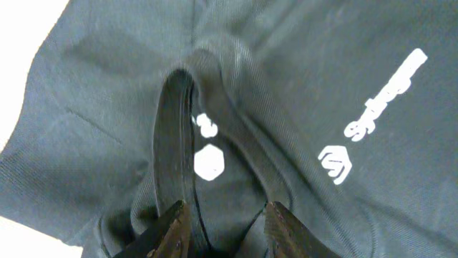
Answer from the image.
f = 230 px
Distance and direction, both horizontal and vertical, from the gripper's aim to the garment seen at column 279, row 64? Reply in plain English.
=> Lining the jaws up with the garment requires a translation of 3.2 centimeters right and 4.7 centimeters up.
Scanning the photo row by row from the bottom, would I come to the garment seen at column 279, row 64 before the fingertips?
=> No.
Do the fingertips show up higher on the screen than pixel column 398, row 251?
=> Yes.
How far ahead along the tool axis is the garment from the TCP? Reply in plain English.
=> Measured along the approach axis, the fingertips are short of the garment by 7.6 centimeters.
